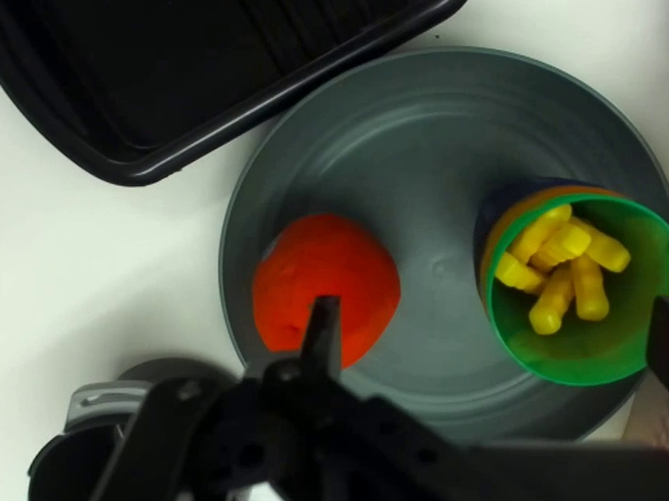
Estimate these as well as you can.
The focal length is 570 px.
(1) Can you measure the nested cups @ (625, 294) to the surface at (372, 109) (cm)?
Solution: 15.7 cm
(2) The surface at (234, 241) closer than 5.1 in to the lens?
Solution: no
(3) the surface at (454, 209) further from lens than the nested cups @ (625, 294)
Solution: yes
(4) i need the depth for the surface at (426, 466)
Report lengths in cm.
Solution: 8.3 cm
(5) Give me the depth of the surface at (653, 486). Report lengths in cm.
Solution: 8.3 cm
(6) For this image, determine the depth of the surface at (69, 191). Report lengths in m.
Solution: 0.355 m
